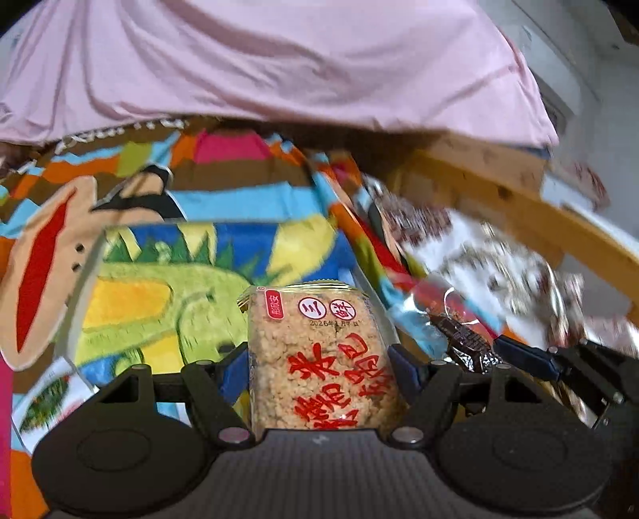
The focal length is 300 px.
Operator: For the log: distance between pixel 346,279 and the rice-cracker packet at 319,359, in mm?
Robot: About 251 millimeters apart.
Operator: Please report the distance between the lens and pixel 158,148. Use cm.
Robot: Approximately 44.3 centimeters.
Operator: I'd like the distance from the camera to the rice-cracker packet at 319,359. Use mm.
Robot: Close to 134 millimeters.
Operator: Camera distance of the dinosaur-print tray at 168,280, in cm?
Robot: 34.5 centimeters from the camera.
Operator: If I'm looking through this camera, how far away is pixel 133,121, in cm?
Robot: Maybe 45.6 centimeters.
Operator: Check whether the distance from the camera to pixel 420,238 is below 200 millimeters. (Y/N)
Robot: N
